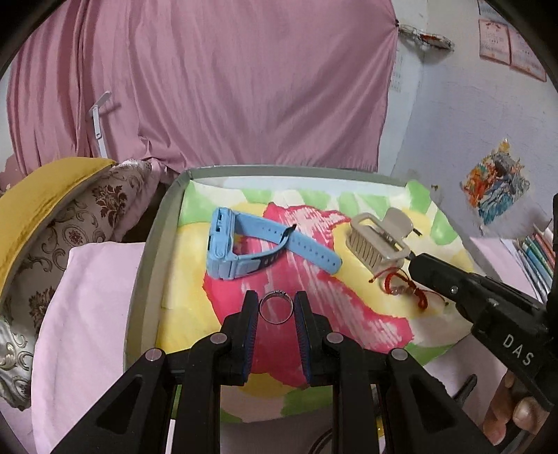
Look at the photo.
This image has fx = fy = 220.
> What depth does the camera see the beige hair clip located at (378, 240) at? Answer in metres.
around 0.171 metres
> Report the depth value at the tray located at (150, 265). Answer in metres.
around 0.131 metres
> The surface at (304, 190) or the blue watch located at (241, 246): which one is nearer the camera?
the blue watch located at (241, 246)
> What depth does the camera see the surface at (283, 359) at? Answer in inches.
around 4.4 inches
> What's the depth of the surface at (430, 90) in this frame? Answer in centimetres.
around 71.5 centimetres
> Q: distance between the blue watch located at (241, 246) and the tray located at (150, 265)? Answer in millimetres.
around 79 millimetres
